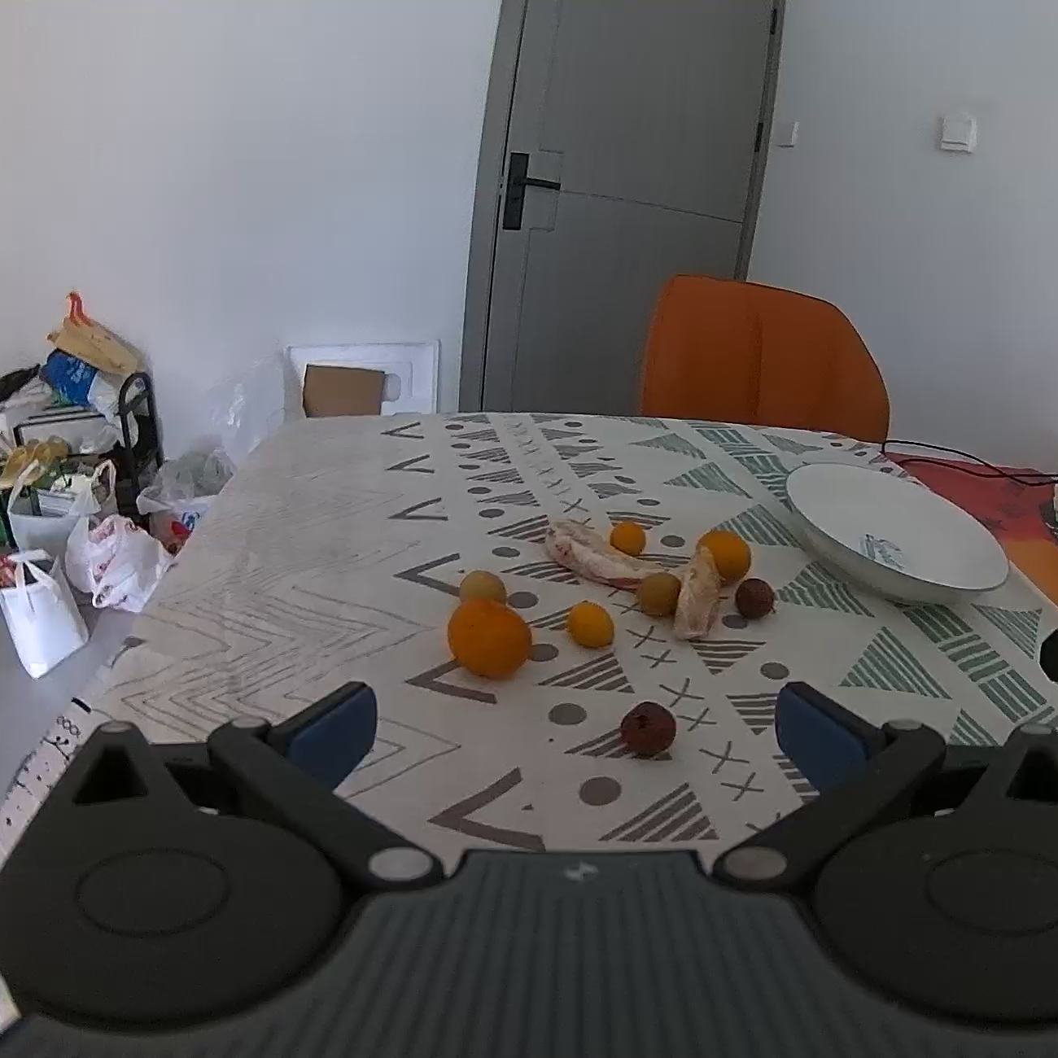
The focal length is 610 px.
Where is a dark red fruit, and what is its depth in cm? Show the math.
Location: (649, 729)
Opposite edges: (634, 757), (660, 705)
Span in the image = √((660 − 634)² + (757 − 705)²) = 58 px
Real span ≈ 2.6 cm
Distance = focal length × real span ÷ span in the image = 610 × 2.6 ÷ 58 = 27.3 cm
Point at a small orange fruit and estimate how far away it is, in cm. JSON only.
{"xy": [628, 538], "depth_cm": 40.5}
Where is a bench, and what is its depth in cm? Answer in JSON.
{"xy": [277, 587], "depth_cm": 32.8}
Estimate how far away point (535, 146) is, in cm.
143.7
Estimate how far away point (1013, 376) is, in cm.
89.2
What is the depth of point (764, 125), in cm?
151.0
